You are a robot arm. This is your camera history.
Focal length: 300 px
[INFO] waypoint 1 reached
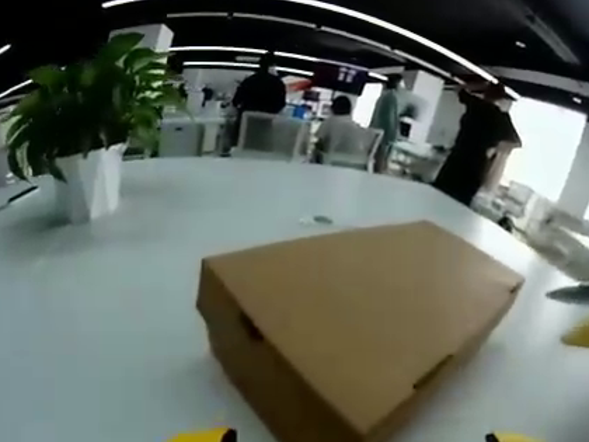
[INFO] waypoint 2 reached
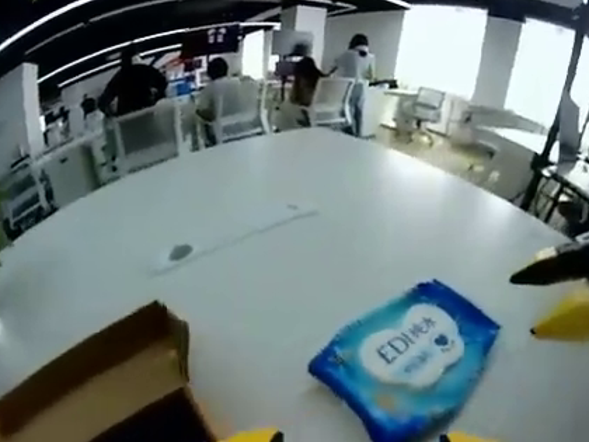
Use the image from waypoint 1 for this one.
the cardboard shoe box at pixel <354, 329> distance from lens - 0.15 meters.
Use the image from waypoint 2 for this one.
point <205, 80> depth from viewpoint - 2.78 meters.
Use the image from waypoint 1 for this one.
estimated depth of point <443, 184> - 2.23 meters.
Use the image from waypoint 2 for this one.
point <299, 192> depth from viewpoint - 0.60 meters.
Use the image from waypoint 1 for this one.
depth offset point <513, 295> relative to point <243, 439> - 0.07 meters.
